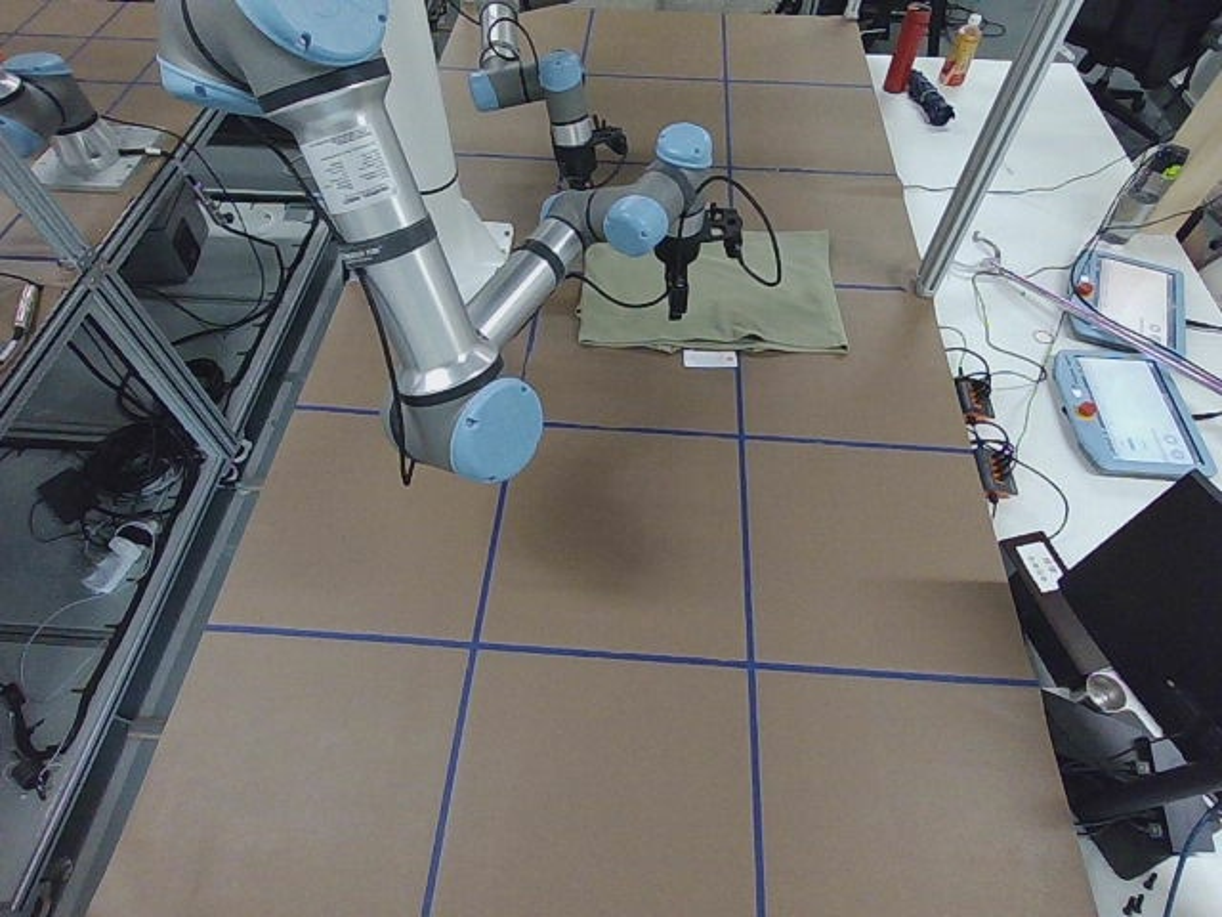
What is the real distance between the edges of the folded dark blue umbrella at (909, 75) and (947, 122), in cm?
22.4
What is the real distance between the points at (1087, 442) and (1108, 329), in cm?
31.2
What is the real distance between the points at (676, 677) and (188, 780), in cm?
65.7
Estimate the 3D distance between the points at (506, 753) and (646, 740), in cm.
18.7
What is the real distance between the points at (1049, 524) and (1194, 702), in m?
0.43
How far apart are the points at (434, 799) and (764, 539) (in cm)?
60.2
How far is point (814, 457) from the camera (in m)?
1.21
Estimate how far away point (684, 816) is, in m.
0.90
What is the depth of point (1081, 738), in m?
1.00
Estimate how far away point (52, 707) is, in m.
1.67
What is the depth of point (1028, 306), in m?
1.57
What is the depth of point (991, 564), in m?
1.10
